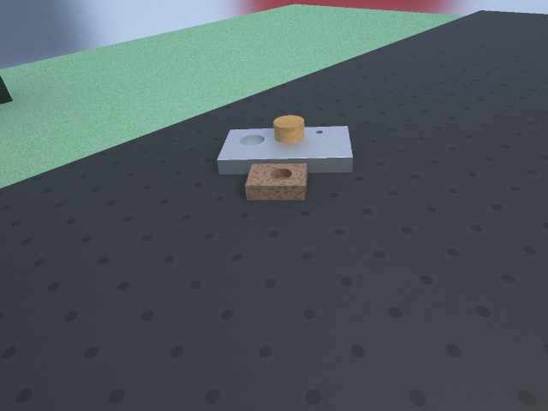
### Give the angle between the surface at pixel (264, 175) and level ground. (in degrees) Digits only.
0

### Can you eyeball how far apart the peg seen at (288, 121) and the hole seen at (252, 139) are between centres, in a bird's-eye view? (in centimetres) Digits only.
4.7

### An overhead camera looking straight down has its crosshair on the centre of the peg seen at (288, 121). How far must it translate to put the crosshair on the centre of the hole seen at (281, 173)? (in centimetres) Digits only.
8.7

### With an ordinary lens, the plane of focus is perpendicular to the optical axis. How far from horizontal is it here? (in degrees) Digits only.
55

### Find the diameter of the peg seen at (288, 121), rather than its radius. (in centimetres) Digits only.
3.7

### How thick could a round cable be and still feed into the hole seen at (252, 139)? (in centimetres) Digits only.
3.1

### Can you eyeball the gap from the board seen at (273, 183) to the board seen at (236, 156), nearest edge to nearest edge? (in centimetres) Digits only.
0.8

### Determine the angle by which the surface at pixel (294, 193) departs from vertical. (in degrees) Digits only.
0

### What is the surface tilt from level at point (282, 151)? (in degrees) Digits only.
0

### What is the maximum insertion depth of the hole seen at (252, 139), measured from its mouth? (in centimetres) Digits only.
0.5

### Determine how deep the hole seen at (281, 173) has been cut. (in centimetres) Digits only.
1.0

